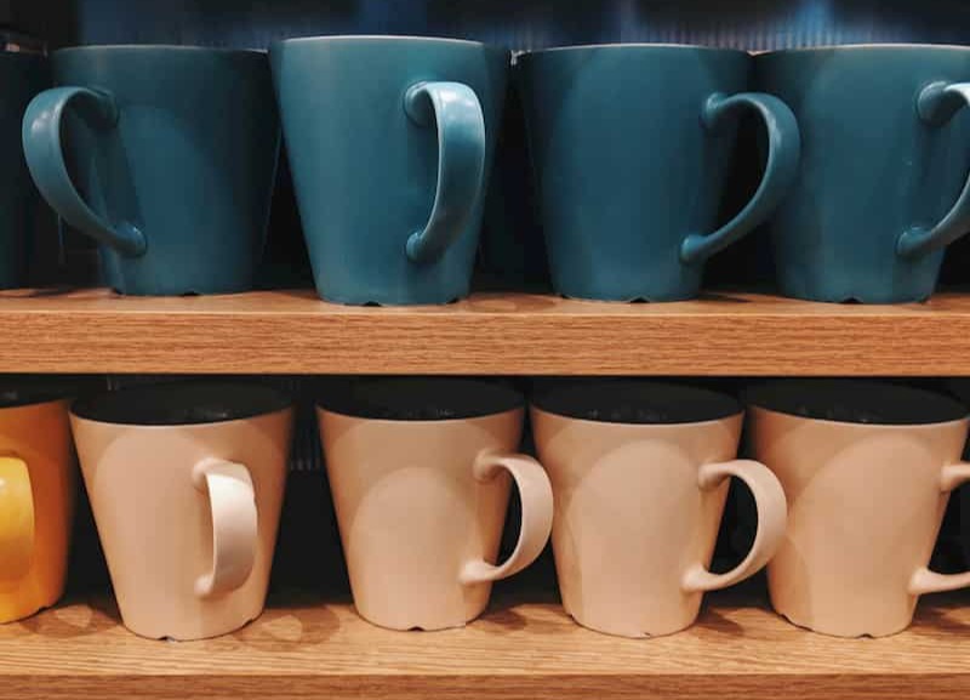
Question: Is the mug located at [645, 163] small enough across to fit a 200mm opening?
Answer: yes

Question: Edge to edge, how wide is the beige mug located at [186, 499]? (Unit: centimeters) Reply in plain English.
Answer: The beige mug located at [186, 499] is approximately 8.1cm in width.

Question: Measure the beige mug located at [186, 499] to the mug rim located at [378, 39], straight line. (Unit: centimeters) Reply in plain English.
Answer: Going straight from the beige mug located at [186, 499] to the mug rim located at [378, 39] covers 20.6cm.

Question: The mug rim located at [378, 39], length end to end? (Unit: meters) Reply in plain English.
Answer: Measured along its longest side, the mug rim located at [378, 39] is about 0.094m.

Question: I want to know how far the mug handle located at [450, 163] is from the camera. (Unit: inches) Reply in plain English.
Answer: The estimated depth of the mug handle located at [450, 163] from the camera is 23.5in.

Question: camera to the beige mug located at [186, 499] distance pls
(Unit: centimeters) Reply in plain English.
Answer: From where the picture was taken, the beige mug located at [186, 499] is about 64.8cm away.

